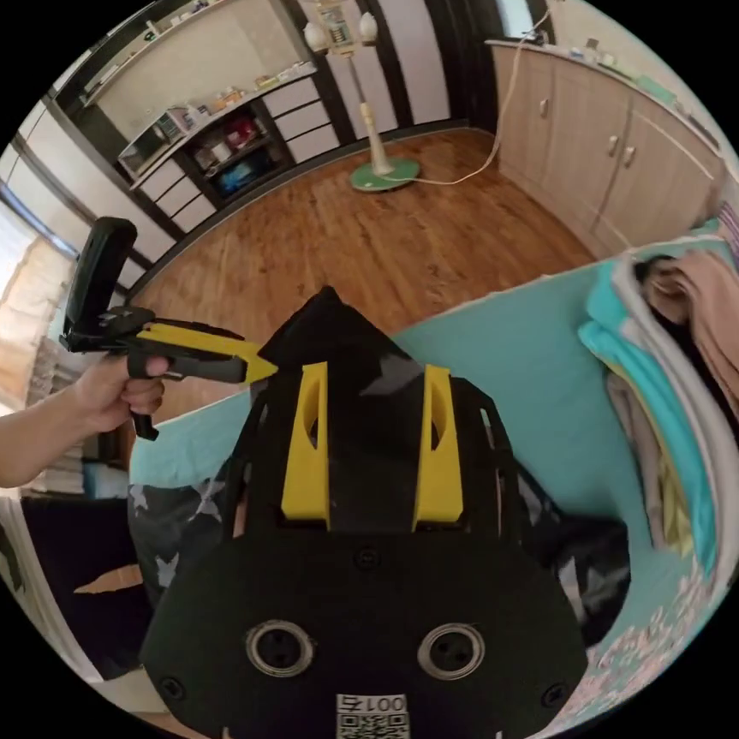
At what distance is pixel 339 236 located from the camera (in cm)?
123.7

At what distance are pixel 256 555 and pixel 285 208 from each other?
206.4 centimetres

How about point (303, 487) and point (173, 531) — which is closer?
point (303, 487)

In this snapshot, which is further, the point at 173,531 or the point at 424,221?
the point at 424,221

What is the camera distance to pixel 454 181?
4.002ft

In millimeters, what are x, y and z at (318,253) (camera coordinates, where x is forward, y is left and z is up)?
(1231, 284, 643)

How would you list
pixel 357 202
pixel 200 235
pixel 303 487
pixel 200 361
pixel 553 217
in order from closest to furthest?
pixel 303 487, pixel 200 361, pixel 553 217, pixel 357 202, pixel 200 235

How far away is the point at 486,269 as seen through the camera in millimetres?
943

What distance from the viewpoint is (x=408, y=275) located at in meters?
1.02

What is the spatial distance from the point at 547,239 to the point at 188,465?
5.170ft

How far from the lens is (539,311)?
25.1 cm

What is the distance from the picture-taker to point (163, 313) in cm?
155.8

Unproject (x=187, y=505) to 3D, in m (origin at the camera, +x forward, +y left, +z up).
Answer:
(0.252, 0.262, -0.196)

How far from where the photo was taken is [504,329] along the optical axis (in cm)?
25.6

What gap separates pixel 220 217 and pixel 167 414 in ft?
6.03

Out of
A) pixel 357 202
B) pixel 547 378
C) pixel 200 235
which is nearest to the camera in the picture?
pixel 547 378

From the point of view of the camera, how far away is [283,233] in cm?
141.2

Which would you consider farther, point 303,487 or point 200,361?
point 200,361

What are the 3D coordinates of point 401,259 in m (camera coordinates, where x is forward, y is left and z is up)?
(1.066, -0.151, 0.523)

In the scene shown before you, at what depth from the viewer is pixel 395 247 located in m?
1.10

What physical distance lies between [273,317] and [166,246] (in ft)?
6.41

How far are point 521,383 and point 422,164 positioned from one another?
74.90 inches
